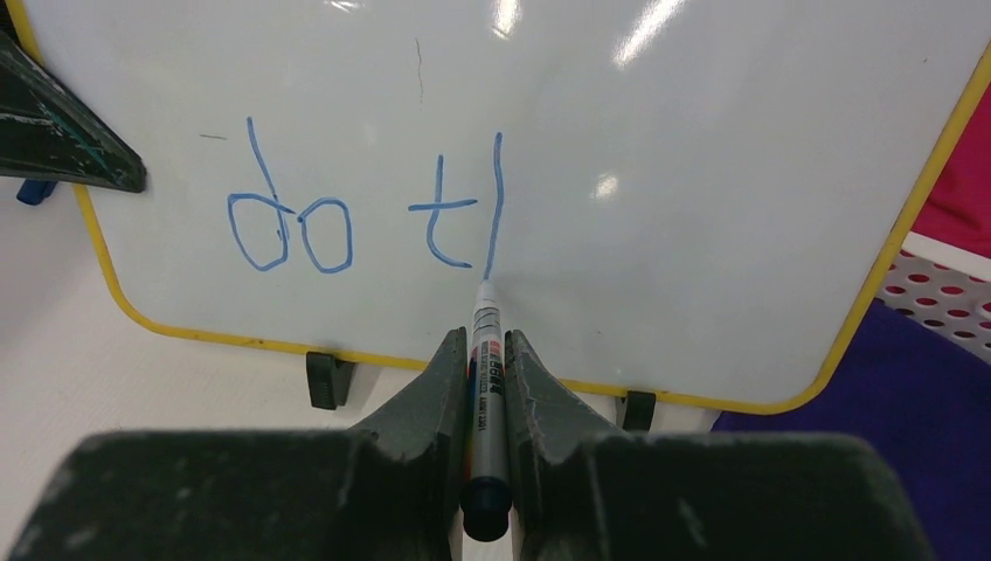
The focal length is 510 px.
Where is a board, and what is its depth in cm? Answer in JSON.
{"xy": [672, 146], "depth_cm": 19.2}
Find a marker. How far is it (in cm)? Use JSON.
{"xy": [486, 496], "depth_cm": 8.2}
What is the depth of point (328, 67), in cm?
19.1
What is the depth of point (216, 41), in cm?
19.1
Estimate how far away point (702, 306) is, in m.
0.223
